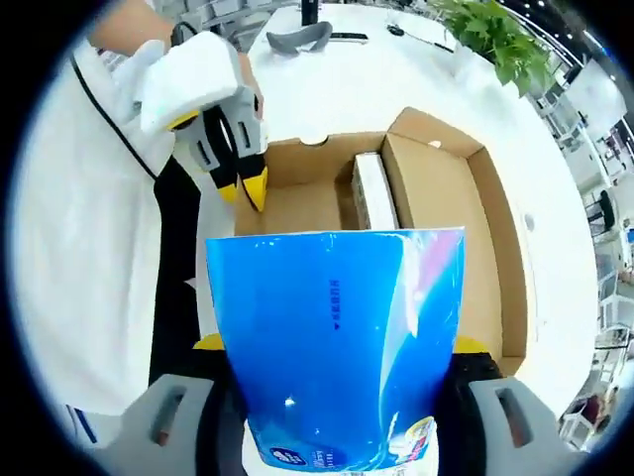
Input: Which of pixel (376,274) or pixel (341,65) is the shorter distance from the camera?
Output: pixel (376,274)
Input: Which has more distance from the camera: pixel (273,244) or pixel (245,84)?
Output: pixel (245,84)
Input: What's the range from the camera to pixel (220,166)?
Output: 16.9 cm
Input: Which of the two, pixel (398,209) or pixel (392,120), is further from the camera?
Output: pixel (392,120)
